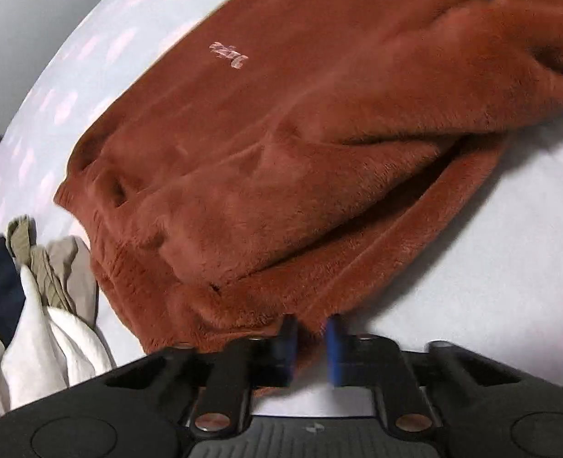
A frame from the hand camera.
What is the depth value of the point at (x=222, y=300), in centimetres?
It's 17.0 cm away.
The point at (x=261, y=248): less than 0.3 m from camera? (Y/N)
Y
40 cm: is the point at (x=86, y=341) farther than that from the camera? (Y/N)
N
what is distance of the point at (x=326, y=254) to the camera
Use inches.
Close to 6.4 in.
